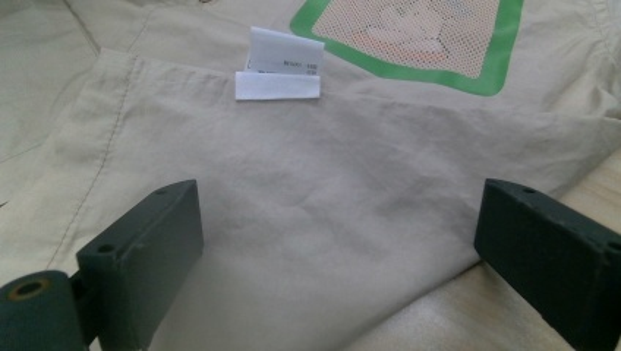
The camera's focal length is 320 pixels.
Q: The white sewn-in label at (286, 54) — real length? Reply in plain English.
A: About 0.026 m.
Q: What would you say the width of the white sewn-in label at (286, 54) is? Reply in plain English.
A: 0.013 m wide.
